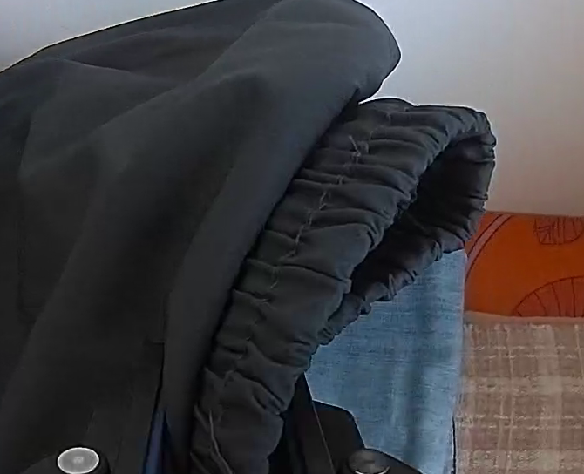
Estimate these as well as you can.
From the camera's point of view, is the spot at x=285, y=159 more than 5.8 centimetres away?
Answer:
Yep.
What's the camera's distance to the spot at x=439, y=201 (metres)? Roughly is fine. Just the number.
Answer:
0.12
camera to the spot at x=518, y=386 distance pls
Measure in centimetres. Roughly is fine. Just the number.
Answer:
26
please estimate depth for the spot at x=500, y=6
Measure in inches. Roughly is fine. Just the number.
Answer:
9
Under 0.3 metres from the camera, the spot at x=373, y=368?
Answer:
Yep.
